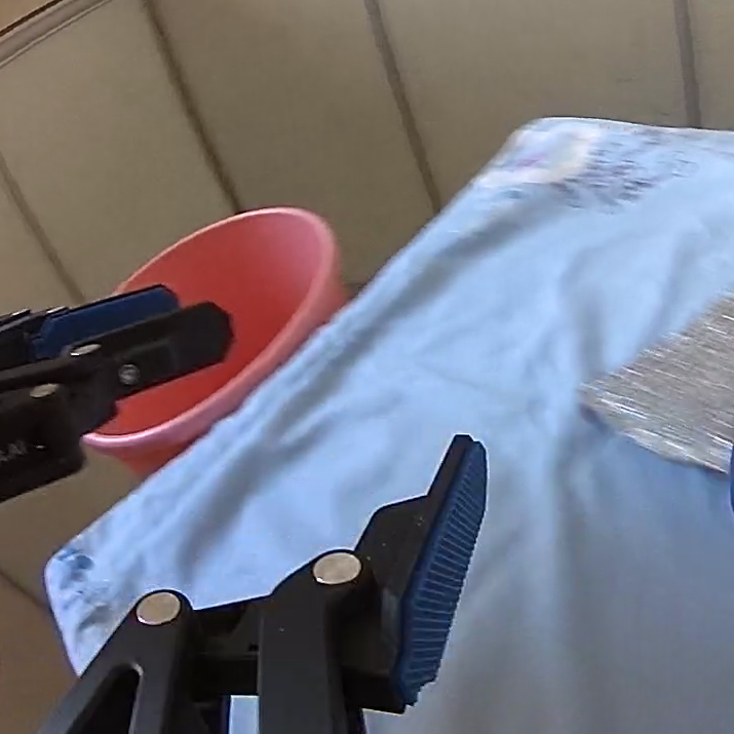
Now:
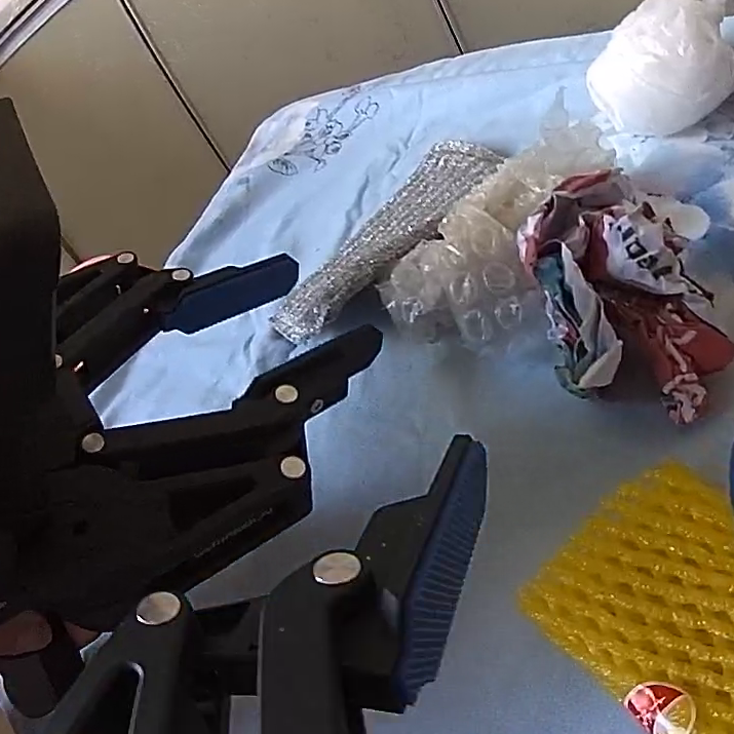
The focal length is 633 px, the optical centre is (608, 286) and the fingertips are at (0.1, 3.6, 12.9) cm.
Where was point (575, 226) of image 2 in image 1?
out of view
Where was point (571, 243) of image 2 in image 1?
out of view
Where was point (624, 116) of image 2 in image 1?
out of view
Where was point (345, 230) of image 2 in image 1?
[664, 308]
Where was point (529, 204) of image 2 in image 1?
out of view
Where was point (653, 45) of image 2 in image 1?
out of view
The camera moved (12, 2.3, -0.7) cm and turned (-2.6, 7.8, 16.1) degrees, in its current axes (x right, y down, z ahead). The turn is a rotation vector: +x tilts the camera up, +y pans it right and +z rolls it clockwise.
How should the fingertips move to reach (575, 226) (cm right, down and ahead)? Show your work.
Same point in image 1: out of view, so can't triangulate
Depth ≈ 17.7 cm
Right of the camera = (x − centre x) × depth / focal length = (575 − 608) × 17.7 / 633 = -0.9 cm
Down from the camera = (y − centre y) × depth / focal length = (226 − 286) × 17.7 / 633 = -1.7 cm
From the fingertips = (right, down, depth) − fingertips = (-0.9, -1.7, 17.7) − (0.1, 3.6, 12.9) = (-1.0, -5.3, 4.8) cm
Would the fingertips close on that exact spot? no
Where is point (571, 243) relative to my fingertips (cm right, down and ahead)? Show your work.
Same point in image 1: out of view, so can't triangulate
Depth ≈ 17.2 cm
Right of the camera = (x − centre x) × depth / focal length = (571 − 608) × 17.2 / 633 = -1.0 cm
Down from the camera = (y − centre y) × depth / focal length = (243 − 286) × 17.2 / 633 = -1.2 cm
From the fingertips = (right, down, depth) − fingertips = (-1.0, -1.2, 17.2) − (0.1, 3.6, 12.9) = (-1.1, -4.8, 4.3) cm
Would the fingertips close on that exact spot? no
